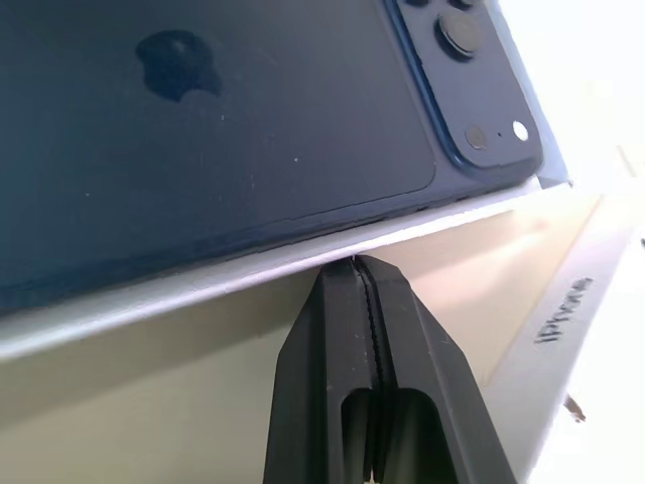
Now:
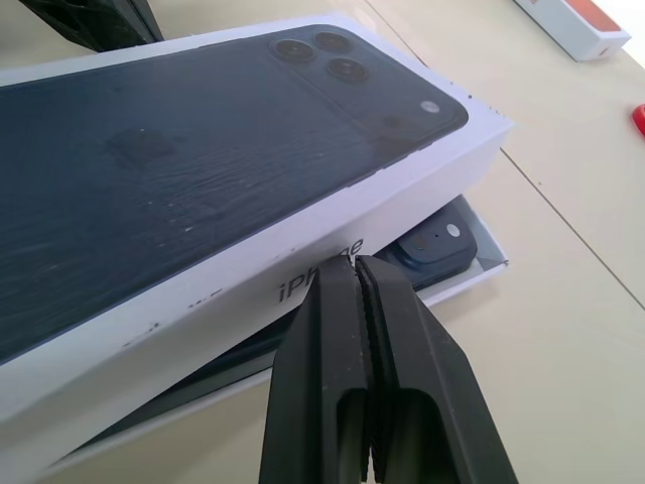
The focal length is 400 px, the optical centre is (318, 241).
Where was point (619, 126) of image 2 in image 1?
out of view
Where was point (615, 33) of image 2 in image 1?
out of view
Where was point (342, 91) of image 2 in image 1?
out of view
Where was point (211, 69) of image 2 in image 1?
out of view
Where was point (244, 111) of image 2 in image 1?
out of view
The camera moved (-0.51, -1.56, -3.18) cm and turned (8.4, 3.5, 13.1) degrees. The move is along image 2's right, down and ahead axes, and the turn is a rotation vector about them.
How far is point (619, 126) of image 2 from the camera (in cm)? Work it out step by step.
Same point in image 1: out of view, so can't triangulate
Estimated depth ≈ 35.1 cm
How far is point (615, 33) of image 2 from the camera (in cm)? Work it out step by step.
Same point in image 1: out of view, so can't triangulate
Estimated depth ≈ 41.7 cm
